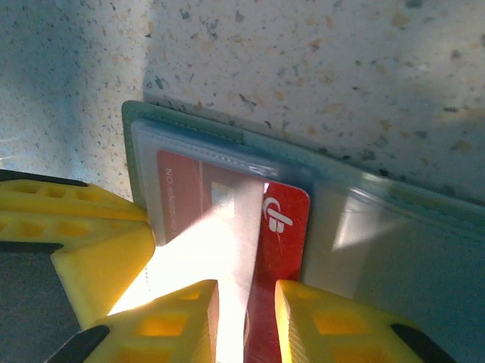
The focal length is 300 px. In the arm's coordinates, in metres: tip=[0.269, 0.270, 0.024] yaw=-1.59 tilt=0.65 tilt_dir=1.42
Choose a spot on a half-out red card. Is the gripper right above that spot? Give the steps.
Half-out red card: at (287, 228)
Going straight down, the gripper lands at: (260, 282)
Error right in the image ≈ 0.010 m
Error up in the image ≈ 0.024 m
Image right, in the arm's axes = (cos(yaw), sin(yaw)) = (cos(-1.59), sin(-1.59)) = (-0.019, -1.000)
Image up, in the arm's axes = (-sin(yaw), cos(yaw)) = (1.000, -0.019)
Move = error right × image right + error up × image up = 0.010 × (-0.019, -1.000) + 0.024 × (1.000, -0.019) = (0.024, -0.010) m
New position = tip + move = (0.269, 0.270) + (0.024, -0.010) = (0.293, 0.260) m
Distance to move = √(0.024² + (-0.010)²) = 0.026 m
Lined up (within 0.02 m)? 0.026 ≥ 0.02, so no
